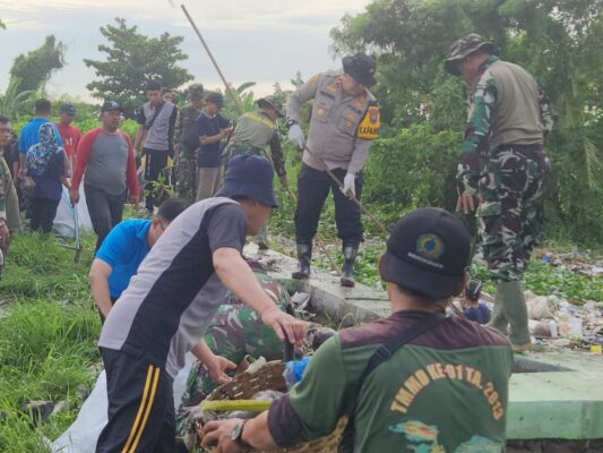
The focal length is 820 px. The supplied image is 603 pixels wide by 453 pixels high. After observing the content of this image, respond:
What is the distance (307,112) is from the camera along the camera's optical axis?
14121mm

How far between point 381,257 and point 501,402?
461 mm

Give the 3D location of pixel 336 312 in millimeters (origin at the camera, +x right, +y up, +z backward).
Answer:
(258, -628, -6013)

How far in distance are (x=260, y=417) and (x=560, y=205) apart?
35.3 ft

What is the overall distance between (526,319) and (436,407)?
2868 mm

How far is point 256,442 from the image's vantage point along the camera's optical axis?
2.05m

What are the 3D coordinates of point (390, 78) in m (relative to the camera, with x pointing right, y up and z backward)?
(1.50, 2.48, -13.75)

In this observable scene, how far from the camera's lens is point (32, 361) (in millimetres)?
5353

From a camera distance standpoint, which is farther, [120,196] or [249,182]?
[120,196]

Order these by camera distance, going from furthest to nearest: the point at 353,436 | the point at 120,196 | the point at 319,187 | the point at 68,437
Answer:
the point at 120,196, the point at 319,187, the point at 68,437, the point at 353,436

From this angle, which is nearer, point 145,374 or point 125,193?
point 145,374

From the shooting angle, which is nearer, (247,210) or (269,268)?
(247,210)

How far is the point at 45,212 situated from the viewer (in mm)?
9364

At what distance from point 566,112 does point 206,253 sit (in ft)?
32.8

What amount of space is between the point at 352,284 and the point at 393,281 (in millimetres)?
4381

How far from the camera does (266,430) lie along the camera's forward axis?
202 cm

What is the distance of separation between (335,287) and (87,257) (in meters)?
3.57

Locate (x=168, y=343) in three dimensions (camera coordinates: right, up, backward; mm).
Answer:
(-469, -411, -2863)

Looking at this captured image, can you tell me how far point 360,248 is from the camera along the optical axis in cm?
986

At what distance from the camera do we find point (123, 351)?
280 centimetres

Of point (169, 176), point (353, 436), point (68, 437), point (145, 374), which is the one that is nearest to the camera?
point (353, 436)

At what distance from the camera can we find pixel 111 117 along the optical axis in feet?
26.1

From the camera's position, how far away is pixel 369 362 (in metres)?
1.89
